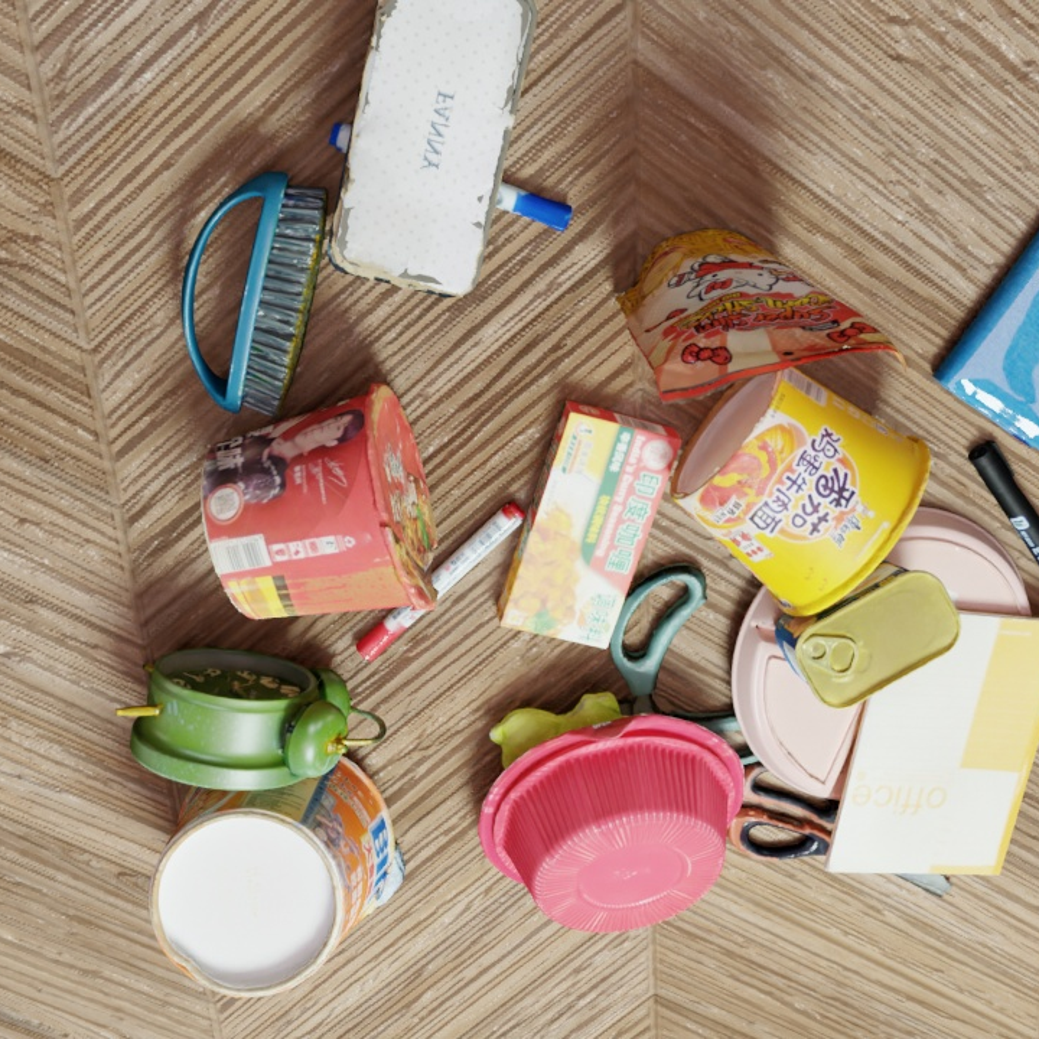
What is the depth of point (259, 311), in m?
0.735
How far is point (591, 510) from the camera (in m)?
0.854
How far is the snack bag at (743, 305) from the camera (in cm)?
73.5
